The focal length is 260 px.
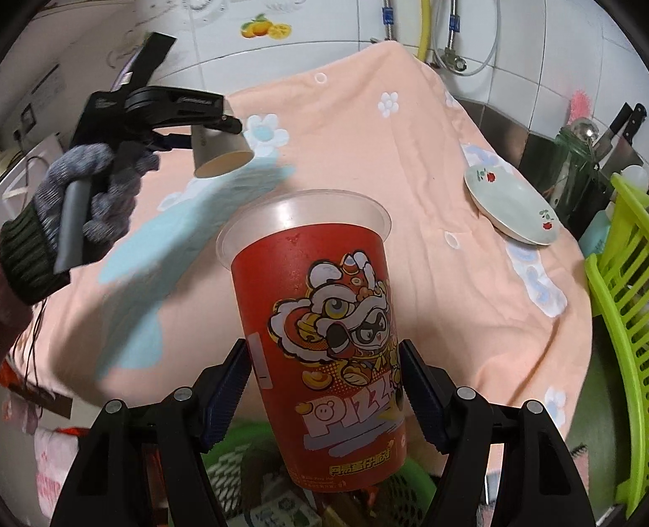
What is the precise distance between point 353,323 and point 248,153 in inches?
9.35

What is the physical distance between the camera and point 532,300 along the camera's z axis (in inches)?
9.14

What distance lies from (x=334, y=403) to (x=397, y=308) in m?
0.170

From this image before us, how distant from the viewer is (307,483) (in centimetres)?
8.0

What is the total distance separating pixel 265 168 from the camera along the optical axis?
17.11 inches

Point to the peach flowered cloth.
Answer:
(365, 160)

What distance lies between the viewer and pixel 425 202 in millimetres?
334

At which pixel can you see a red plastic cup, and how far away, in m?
(323, 349), 0.085 m

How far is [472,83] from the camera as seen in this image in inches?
16.43

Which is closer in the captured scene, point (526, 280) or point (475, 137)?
point (526, 280)

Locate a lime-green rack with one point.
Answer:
(625, 307)

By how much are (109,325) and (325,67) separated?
56.1cm

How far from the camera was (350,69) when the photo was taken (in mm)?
380

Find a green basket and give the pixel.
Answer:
(411, 491)

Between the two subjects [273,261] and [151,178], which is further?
[151,178]

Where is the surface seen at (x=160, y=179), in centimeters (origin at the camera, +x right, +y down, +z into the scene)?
(-35.7, -18.9, 46.1)

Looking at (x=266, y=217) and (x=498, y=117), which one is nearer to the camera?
(x=266, y=217)

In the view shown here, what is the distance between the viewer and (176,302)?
0.257 m

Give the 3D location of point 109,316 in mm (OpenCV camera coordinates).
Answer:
(-280, 65, 245)

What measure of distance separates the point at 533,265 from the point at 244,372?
36.6 centimetres

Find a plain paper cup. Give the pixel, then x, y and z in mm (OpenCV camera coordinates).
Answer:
[221,152], at (-104, -114, 229)

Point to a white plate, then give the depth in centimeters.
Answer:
(512, 210), 33.3 centimeters

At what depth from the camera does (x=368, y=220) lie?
0.106 metres
